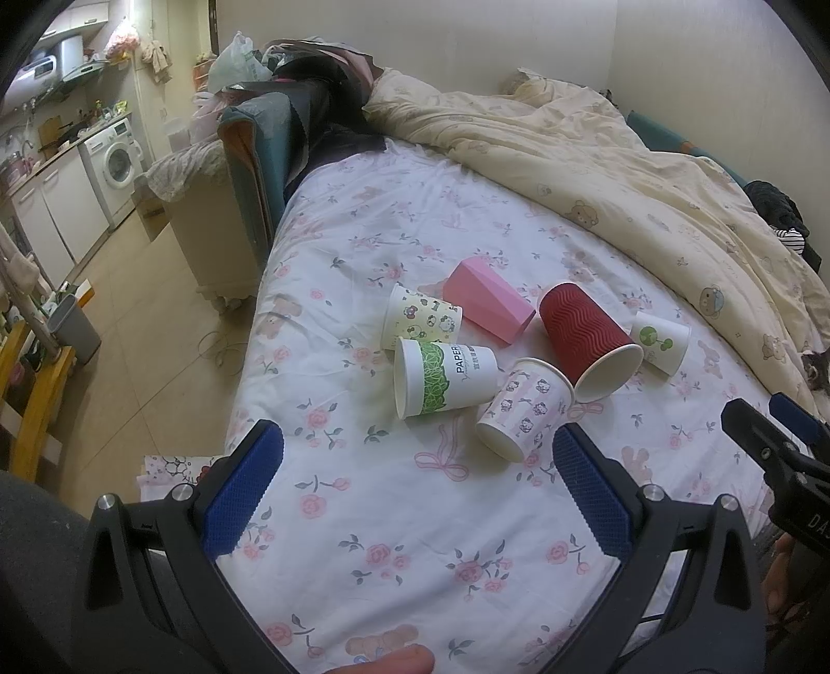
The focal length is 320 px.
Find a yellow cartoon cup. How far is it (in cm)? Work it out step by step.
Position in the image: (420, 319)
Endpoints: (385, 315), (459, 331)
Size in pixels = √((459 - 385)² + (331 - 315)²) = 76 px
Actual size ≈ 7.0 cm
Depth = focal length · actual size / size in pixels = 320 · 7.0 / 76 = 29.5 cm
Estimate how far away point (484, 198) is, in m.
0.578
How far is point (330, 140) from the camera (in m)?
0.786
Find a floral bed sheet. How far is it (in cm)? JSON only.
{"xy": [415, 545], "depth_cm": 20.4}
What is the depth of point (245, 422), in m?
0.254
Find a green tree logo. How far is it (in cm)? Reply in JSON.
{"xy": [662, 342], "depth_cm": 30.5}
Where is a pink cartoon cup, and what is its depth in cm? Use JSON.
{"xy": [524, 410], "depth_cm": 23.7}
